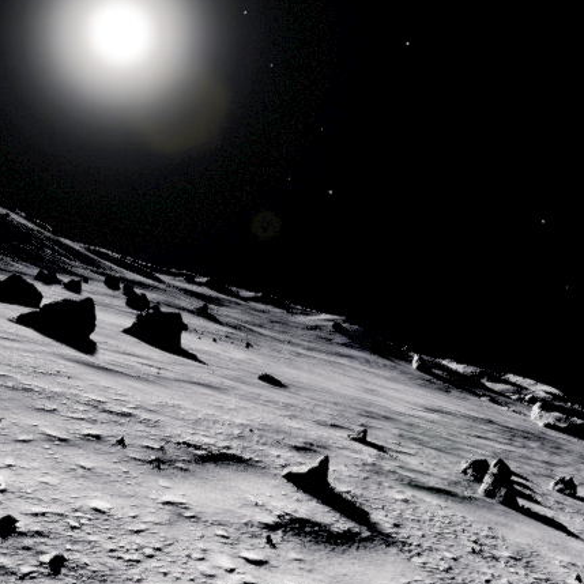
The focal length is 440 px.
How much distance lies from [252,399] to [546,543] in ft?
14.6

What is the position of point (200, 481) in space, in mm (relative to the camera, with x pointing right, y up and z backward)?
(-505, -1065, -2487)

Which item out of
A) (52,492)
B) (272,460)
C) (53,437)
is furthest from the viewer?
(272,460)

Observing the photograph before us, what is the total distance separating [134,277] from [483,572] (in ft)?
236

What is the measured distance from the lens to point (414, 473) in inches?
187

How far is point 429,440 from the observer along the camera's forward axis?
367 inches

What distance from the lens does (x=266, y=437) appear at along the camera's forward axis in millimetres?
4252

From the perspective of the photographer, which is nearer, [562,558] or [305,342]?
[562,558]

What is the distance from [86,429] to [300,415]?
4.31 meters

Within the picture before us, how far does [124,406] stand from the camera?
3.79 m

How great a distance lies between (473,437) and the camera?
570 inches

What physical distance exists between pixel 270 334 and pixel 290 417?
209 ft

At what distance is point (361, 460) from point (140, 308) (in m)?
33.0

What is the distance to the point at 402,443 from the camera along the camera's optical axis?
728cm

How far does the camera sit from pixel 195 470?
2647 millimetres

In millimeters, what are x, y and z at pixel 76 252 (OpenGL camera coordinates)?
(-32127, 5713, -66095)

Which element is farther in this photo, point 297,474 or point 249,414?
point 249,414

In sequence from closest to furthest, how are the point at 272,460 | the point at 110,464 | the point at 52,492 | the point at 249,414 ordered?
the point at 52,492 → the point at 110,464 → the point at 272,460 → the point at 249,414

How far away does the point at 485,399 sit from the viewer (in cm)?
6297

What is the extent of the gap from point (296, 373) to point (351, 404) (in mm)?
7173

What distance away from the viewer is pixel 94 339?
9188 mm

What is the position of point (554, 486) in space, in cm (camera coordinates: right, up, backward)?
(427, -318, -706)

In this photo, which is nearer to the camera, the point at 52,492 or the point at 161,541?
the point at 161,541
